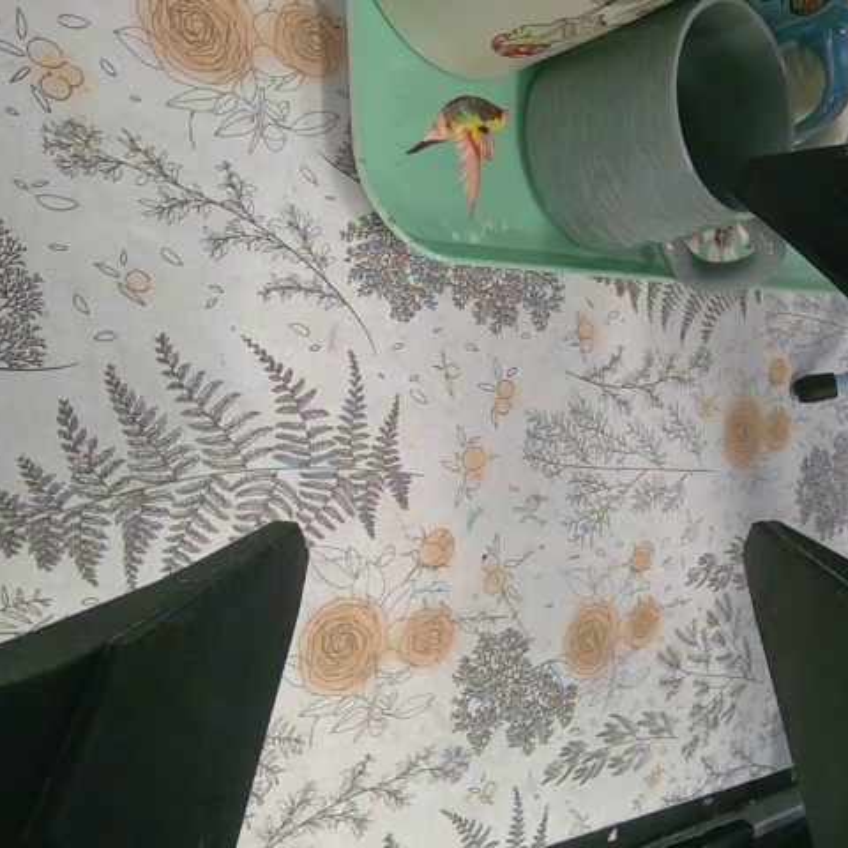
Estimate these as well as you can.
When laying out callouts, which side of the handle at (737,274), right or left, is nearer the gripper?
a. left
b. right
a. left

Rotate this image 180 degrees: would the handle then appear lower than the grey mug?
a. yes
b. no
b. no

